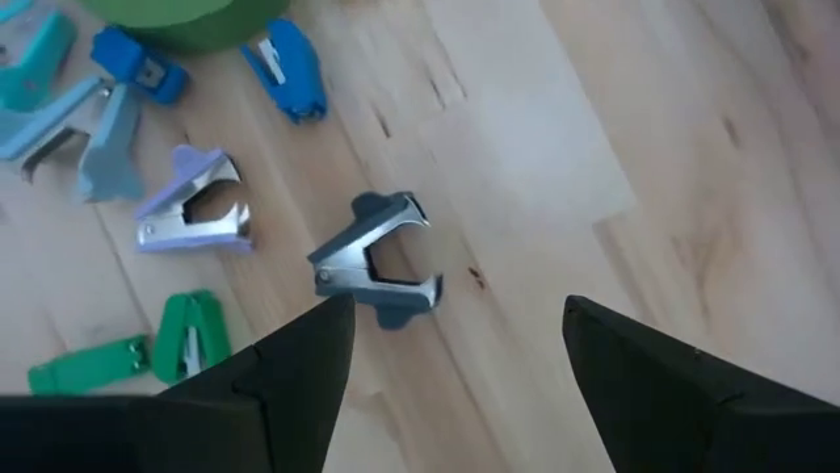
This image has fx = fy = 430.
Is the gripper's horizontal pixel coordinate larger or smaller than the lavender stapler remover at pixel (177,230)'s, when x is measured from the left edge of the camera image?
larger
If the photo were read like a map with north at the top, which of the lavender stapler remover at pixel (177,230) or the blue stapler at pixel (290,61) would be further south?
the lavender stapler remover
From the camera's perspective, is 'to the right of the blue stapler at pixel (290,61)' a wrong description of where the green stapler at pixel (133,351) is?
yes
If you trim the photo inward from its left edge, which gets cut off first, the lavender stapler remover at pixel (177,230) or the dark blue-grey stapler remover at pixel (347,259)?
the lavender stapler remover
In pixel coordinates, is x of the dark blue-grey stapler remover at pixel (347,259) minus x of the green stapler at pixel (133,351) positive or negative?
positive
